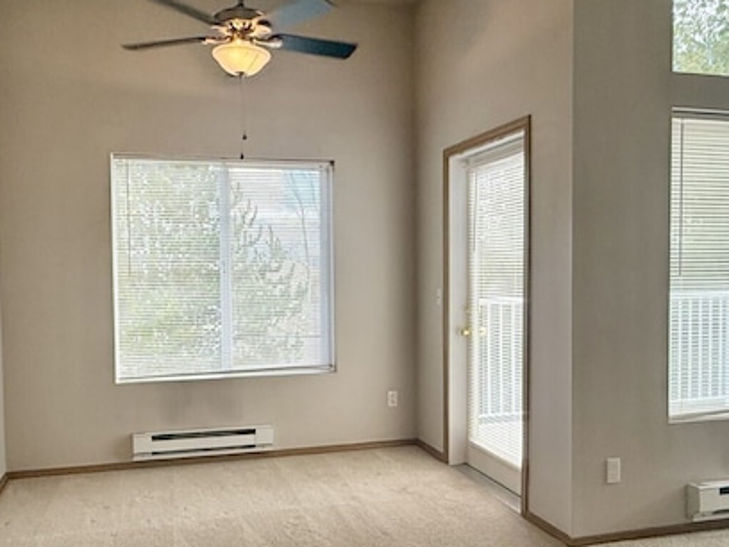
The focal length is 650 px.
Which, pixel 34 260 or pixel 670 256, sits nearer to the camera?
pixel 670 256

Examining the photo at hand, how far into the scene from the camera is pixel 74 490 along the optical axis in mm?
3935

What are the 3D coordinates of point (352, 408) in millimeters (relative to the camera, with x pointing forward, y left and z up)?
(4895, 93, -1026)

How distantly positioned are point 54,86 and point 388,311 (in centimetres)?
281

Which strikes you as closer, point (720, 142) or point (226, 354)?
point (720, 142)

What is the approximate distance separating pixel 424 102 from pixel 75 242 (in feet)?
8.73

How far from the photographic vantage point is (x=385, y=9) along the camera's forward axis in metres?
4.96

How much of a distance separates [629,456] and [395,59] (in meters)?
3.22

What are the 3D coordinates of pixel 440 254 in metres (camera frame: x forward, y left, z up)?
(4.65, -0.53, 0.13)

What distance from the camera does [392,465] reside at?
14.8ft

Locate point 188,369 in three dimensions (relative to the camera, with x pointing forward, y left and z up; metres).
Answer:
(4.55, 1.26, -0.68)

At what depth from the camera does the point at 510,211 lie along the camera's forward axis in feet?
13.3

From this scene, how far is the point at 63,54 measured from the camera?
13.9ft

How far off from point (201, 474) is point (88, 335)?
122 centimetres

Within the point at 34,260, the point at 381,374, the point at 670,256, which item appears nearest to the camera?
the point at 670,256

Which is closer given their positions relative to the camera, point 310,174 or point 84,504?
point 84,504

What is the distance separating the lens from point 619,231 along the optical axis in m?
3.30

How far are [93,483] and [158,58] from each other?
113 inches

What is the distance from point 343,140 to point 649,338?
2557 mm

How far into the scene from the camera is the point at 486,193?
4.32 meters

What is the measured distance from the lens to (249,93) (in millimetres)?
4644

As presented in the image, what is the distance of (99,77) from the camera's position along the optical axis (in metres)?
4.32

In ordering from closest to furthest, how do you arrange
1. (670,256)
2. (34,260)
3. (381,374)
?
(670,256) → (34,260) → (381,374)
